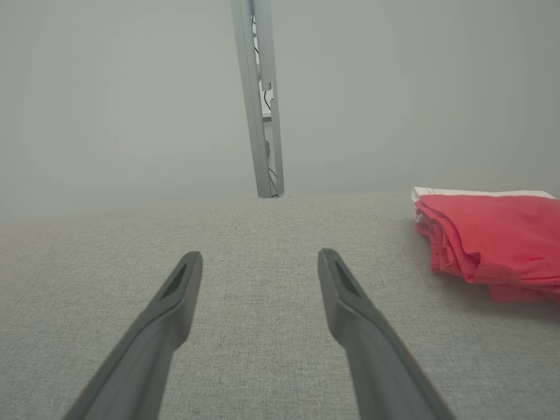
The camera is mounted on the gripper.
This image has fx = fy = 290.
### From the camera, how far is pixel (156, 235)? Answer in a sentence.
The depth is 0.344 meters.

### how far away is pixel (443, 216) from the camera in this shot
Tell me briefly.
Close to 0.253 meters.

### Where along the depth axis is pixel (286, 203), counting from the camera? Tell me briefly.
Approximately 0.413 meters.

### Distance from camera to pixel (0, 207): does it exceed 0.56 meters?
Yes.

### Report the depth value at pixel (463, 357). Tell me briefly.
About 0.185 meters.

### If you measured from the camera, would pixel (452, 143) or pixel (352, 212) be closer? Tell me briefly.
Going with pixel (352, 212).

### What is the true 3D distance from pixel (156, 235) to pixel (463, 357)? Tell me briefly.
roughly 0.322 meters

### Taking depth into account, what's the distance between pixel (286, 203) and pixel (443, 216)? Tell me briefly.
About 0.206 meters, straight-line.

